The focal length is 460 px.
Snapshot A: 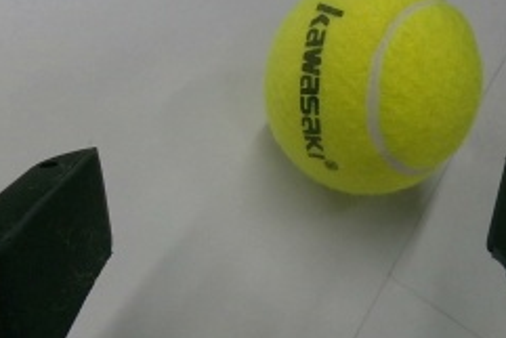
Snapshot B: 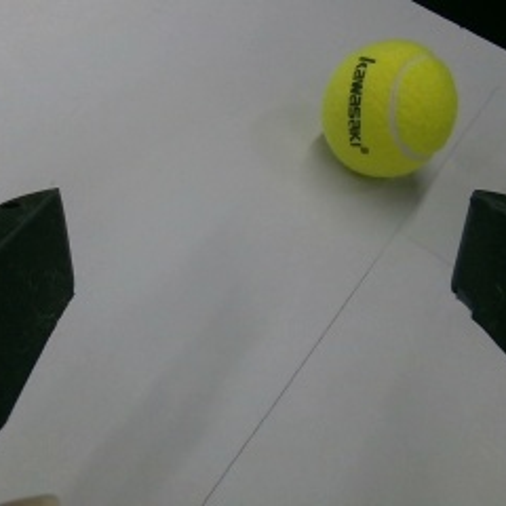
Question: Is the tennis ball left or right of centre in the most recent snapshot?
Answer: right

